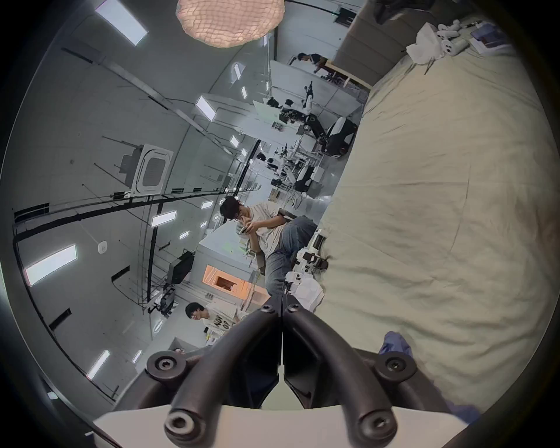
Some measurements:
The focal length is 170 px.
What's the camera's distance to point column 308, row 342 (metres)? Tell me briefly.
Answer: Its depth is about 0.07 m.
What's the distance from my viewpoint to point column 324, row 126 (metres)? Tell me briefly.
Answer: Point column 324, row 126 sits about 3.67 m away.
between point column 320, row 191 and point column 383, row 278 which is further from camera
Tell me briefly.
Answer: The farther one is point column 320, row 191.
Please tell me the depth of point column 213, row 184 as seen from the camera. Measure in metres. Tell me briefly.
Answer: It's 7.78 m away.
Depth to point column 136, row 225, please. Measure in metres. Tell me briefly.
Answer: Approximately 3.92 m.
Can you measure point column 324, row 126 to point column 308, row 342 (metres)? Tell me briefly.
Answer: Approximately 4.56 m.
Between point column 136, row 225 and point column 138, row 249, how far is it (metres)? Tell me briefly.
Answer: 1.05 m or so.
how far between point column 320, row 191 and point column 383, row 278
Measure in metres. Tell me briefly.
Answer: My estimate is 2.84 m.
